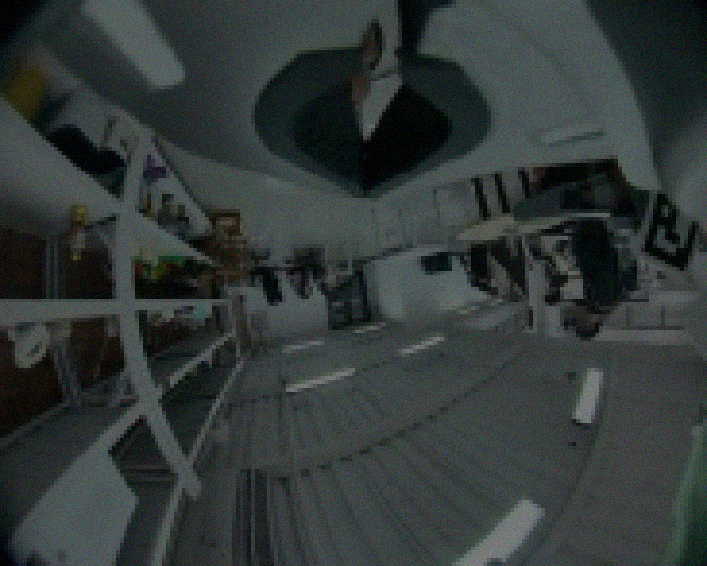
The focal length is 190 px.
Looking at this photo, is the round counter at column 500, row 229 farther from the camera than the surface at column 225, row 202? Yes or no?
No

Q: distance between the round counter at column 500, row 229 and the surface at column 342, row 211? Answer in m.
Approximately 1.91 metres

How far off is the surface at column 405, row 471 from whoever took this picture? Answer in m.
Approximately 1.34 metres

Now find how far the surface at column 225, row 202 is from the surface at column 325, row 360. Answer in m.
Approximately 4.22 metres

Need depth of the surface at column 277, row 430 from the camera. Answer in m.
Approximately 2.23 metres

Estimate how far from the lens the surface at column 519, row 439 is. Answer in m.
Approximately 1.24 metres

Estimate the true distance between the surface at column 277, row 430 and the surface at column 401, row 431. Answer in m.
Approximately 1.74 metres

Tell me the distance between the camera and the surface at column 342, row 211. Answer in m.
Approximately 2.57 metres

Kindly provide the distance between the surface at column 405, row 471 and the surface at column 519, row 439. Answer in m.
Approximately 1.28 metres

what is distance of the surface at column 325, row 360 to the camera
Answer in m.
Approximately 4.78 metres

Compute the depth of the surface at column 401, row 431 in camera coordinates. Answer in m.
Approximately 1.92 metres

